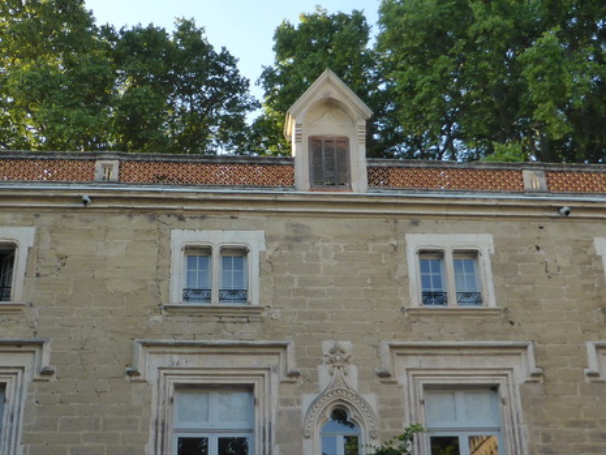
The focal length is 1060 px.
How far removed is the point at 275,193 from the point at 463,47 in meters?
11.3

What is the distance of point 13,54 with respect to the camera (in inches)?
1084

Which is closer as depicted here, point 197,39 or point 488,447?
point 488,447

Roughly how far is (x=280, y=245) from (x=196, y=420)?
3.27m

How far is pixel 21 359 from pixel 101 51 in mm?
12738

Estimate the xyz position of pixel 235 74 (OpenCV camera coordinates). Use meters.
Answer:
(-1.90, -4.27, 29.55)

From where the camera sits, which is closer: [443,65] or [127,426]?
[127,426]

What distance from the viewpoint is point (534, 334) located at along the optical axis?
1745cm

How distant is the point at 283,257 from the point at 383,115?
12534 millimetres

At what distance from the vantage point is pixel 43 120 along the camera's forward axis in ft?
81.4

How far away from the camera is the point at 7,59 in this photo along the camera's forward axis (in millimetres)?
27587

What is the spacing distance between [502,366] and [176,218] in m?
5.95

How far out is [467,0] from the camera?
1108 inches

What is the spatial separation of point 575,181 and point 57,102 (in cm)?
1259

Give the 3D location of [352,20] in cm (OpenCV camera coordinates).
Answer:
(143, -600, 3047)

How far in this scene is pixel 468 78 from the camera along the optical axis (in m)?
27.3

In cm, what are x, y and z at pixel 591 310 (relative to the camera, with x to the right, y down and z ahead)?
(484, 140, 1775)

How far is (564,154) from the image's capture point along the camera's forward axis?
27.5 meters

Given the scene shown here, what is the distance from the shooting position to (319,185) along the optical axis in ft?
60.9

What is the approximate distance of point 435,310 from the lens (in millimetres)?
17491

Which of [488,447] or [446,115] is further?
[446,115]
